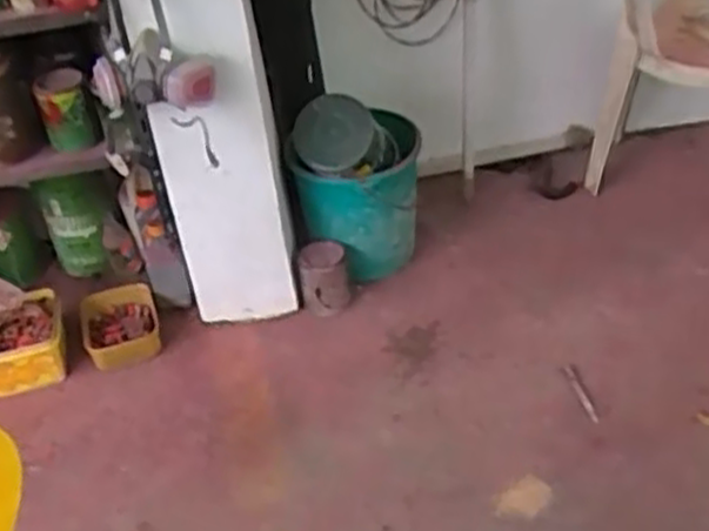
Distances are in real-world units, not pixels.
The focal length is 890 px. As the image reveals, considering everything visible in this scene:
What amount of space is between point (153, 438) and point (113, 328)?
0.39 meters

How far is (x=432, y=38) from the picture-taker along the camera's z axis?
2221 millimetres

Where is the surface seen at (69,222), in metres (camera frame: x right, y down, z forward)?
(-0.718, -0.108, 2.229)

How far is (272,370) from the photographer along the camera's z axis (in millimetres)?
1883

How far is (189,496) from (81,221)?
86.9 cm

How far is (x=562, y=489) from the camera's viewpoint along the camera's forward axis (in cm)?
155.6

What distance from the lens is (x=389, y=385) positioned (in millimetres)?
1816

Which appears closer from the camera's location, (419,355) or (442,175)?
(419,355)

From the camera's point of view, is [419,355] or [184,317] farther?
[184,317]

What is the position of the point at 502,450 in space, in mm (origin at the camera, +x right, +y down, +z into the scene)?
(267, 334, 1616)

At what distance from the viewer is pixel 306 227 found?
6.892ft

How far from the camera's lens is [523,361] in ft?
6.04

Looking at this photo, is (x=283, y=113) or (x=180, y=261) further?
(x=283, y=113)

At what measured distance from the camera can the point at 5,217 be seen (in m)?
2.32

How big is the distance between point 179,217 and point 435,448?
0.73 meters

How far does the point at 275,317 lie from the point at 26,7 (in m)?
0.83

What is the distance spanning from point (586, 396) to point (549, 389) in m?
0.07

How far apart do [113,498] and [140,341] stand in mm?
414

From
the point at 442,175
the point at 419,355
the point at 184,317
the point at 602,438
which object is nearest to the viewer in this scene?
the point at 602,438

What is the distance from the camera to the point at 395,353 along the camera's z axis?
1881 mm

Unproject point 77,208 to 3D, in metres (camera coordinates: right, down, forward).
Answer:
(-0.692, -0.142, 2.204)

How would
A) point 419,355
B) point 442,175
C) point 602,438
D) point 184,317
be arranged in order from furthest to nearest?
1. point 442,175
2. point 184,317
3. point 419,355
4. point 602,438

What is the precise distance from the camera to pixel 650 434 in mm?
1621
